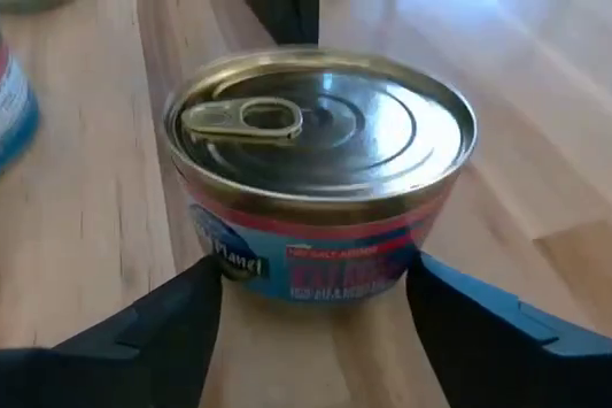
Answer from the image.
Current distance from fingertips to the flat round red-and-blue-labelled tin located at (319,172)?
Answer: 33 mm
